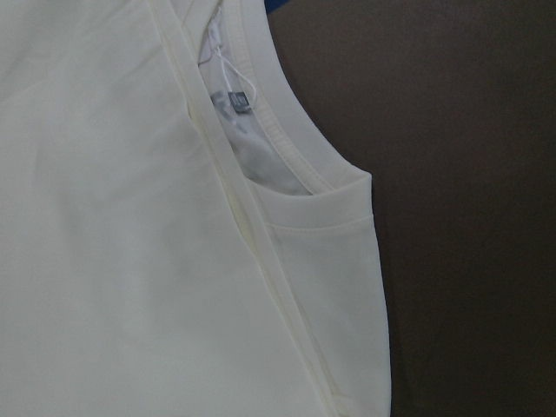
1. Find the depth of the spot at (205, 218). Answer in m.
Roughly 0.26 meters from the viewpoint.
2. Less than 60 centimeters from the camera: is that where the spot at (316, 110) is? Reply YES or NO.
YES
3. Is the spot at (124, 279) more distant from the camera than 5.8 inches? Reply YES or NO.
YES
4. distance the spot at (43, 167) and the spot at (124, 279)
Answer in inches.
Roughly 5 inches in a straight line.
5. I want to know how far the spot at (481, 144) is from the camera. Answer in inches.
I'd estimate 8 inches.
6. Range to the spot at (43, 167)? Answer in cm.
The spot at (43, 167) sits about 32 centimeters away.
